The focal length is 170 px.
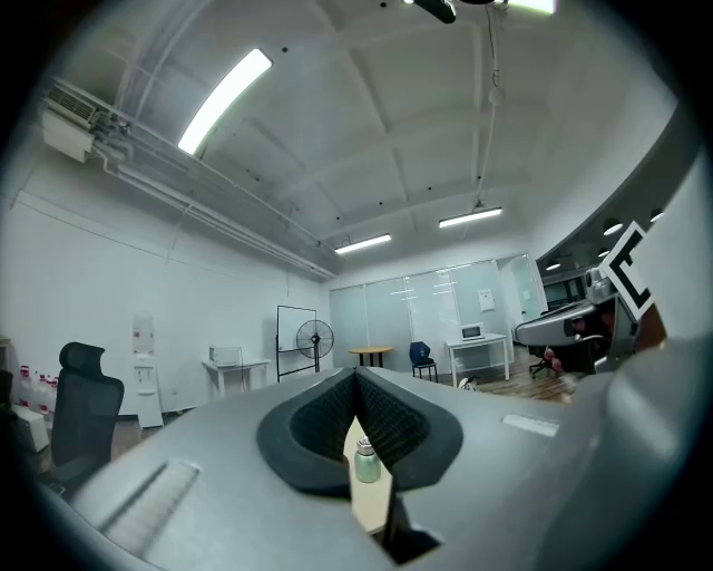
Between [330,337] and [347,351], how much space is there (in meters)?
0.86

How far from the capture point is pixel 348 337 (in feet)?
13.82

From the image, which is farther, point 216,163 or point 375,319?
point 375,319

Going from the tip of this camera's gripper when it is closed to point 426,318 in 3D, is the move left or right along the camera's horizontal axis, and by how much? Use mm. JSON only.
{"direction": "right", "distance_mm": 1562}

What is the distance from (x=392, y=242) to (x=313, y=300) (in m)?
2.59

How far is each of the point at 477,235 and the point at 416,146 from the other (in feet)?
8.43

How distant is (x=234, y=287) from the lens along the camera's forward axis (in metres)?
2.46

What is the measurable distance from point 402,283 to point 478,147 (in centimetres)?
312.7

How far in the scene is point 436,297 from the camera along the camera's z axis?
11.757 ft

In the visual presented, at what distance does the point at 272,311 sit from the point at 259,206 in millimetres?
1993

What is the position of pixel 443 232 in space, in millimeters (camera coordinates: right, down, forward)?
(2174, -1287, 3790)

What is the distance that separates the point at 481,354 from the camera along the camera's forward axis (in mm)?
2880

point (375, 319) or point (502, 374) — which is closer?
point (502, 374)

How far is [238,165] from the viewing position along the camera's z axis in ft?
6.70

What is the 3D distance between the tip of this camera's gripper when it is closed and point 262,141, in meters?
2.99

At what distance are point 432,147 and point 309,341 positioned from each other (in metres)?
4.22

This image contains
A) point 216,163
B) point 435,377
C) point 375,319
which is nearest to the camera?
point 216,163

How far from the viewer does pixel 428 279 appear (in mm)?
3737

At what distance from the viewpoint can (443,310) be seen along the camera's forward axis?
3.45 metres

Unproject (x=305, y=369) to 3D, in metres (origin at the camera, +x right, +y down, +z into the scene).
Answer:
(-1.157, 1.967, 3.552)

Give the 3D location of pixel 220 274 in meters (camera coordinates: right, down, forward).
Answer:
(-2.161, -0.152, 2.248)

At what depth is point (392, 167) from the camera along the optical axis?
2423 millimetres

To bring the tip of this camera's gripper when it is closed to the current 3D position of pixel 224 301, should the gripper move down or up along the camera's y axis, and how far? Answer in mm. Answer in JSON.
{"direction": "down", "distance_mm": 218}

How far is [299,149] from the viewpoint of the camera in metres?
2.05

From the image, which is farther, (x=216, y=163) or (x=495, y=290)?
(x=495, y=290)

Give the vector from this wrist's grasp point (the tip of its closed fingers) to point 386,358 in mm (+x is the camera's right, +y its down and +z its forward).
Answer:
(694, 1683, 3607)

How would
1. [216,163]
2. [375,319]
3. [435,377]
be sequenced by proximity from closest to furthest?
[216,163], [435,377], [375,319]
